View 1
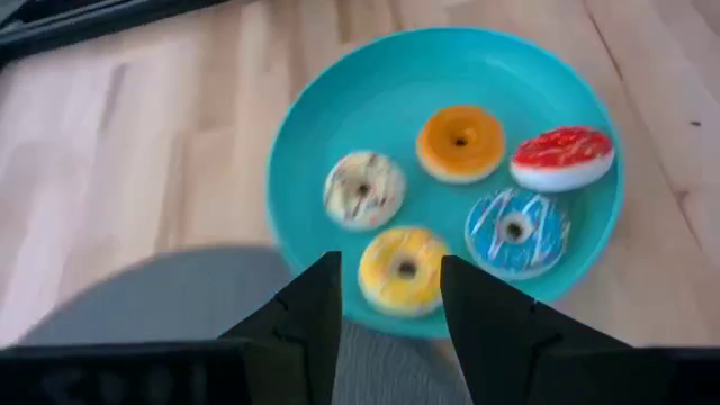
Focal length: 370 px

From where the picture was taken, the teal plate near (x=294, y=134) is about 0.248m away.
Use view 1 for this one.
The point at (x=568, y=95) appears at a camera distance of 0.211m.
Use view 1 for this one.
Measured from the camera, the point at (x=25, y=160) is 0.319m away.
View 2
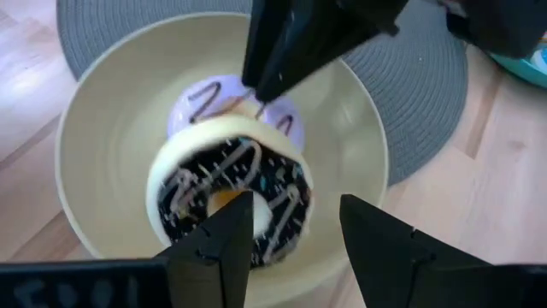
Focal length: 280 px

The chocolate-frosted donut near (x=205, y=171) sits 0.123m from the camera.
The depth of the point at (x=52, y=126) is 0.182m.
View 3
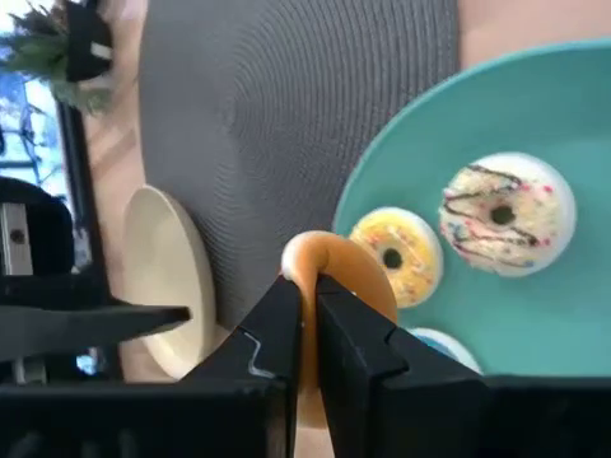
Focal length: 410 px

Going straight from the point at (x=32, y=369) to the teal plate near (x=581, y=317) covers 0.211m.
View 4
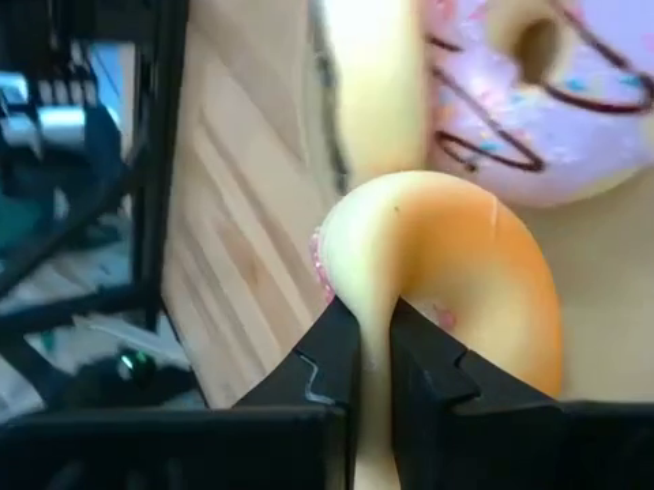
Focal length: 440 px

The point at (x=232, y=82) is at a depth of 0.314m.
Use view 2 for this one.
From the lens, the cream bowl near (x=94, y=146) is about 0.176m away.
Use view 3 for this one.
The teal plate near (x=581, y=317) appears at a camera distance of 0.163m.
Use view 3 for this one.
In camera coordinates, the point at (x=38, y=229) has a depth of 0.183m.
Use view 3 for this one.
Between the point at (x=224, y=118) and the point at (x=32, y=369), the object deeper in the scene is the point at (x=224, y=118).
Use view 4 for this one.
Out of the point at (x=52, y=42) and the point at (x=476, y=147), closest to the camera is the point at (x=476, y=147).
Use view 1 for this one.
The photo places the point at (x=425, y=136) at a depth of 0.226m.
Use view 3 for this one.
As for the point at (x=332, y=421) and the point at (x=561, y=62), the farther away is the point at (x=561, y=62).
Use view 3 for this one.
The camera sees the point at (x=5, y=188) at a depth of 0.168m.
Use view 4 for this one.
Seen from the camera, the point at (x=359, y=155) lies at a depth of 0.125m.
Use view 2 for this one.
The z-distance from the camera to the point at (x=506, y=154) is 0.241m.
